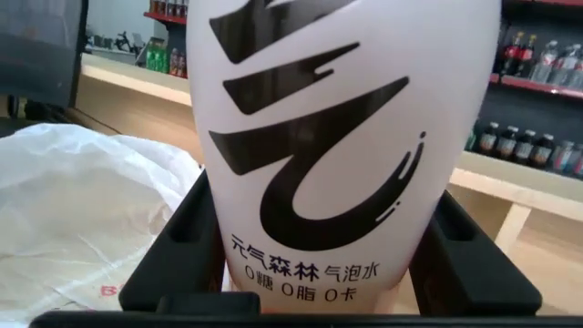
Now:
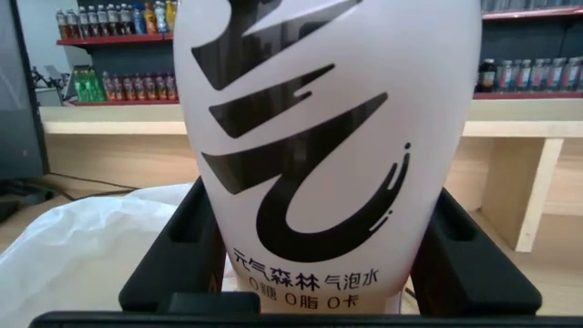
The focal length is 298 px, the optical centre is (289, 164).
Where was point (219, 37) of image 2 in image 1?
moved
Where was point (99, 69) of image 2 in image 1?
[171, 45]
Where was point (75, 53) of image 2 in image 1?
[159, 27]
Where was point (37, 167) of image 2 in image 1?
[65, 99]
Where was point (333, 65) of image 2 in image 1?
moved
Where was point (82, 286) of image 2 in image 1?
[45, 197]
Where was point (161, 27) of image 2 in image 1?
hidden
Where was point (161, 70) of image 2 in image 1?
hidden
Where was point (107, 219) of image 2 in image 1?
[81, 147]
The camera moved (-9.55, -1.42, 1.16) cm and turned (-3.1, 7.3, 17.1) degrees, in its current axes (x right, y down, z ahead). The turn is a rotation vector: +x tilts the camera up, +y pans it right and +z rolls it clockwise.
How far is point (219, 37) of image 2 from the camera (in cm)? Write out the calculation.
Match in image 1: it moved, so can't triangulate
Depth: about 5.5 cm
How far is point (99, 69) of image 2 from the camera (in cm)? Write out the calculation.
Match in image 1: (171, 45)
Lens distortion: small
Corrected for the turn = (171, 45) rotated by (3.1, -7.3, -17.1) degrees = (86, 67)
Shift in x = 86 - 99 = -13 px
Pixels from centre = 86 - 289 = -203 px
Depth = (focal length * move right - pixels from centre * move ahead) / shift = (298 * (-9.55) - (-203) * 1.16) / (-13) = (-2845.9 - (-235.48)) / (-13) = -2610.42 / (-13) = 200.8 cm
